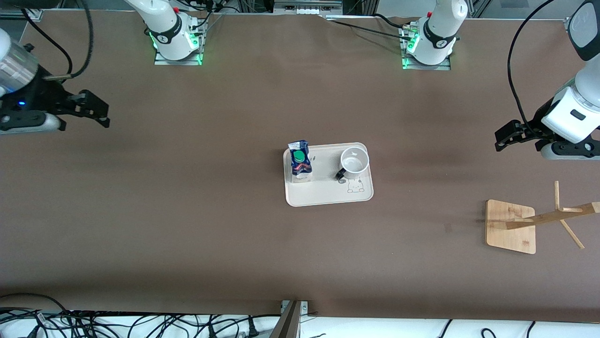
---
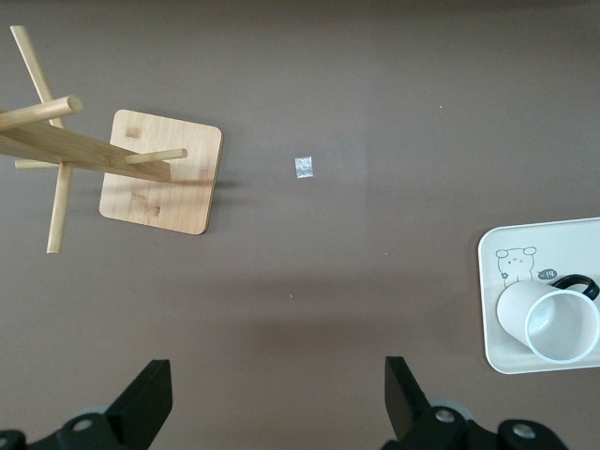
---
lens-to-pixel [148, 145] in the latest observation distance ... 523mm.
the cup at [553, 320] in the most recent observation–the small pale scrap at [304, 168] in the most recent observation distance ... 428mm.
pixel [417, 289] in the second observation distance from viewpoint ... 534mm.
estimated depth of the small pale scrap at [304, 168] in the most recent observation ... 529mm.
